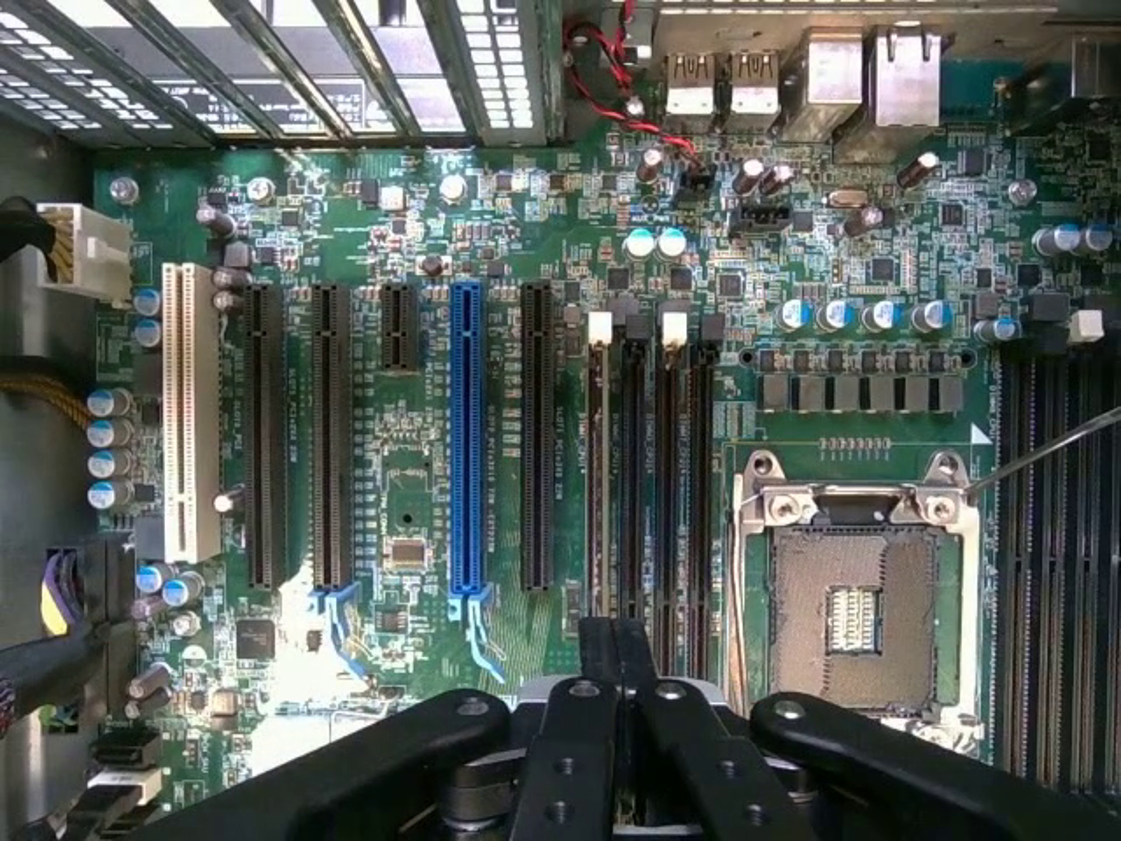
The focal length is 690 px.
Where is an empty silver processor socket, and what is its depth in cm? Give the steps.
Position in the image: (859, 596)
Endpoints: (764, 593), (976, 594)
Apparent span = √((976 - 764)² + (594 - 593)²) = 212 px
Actual span ≈ 6.5 cm
Depth = focal length · actual span / apparent span = 690 · 6.5 / 212 = 21.2 cm
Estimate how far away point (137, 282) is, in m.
0.21
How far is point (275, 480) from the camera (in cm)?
20.5
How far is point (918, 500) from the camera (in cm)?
20.3
